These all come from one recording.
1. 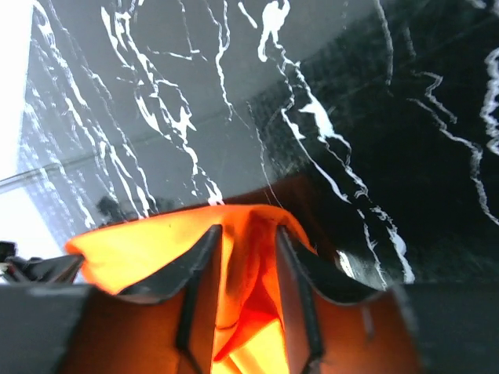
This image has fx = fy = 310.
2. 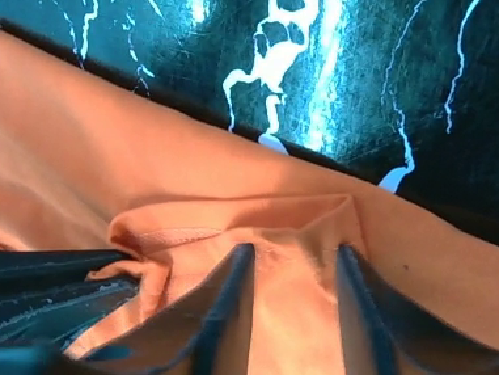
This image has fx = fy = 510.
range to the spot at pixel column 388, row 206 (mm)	142
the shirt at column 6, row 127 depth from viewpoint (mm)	223
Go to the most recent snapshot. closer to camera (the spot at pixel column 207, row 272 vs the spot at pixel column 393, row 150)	spot at pixel column 393, row 150
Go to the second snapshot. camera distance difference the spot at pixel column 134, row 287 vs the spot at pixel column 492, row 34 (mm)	96
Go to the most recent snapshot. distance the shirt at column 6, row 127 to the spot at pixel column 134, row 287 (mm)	86
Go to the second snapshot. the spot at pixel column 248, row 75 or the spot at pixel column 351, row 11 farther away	spot at pixel column 248, row 75
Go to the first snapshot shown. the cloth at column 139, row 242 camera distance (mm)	299
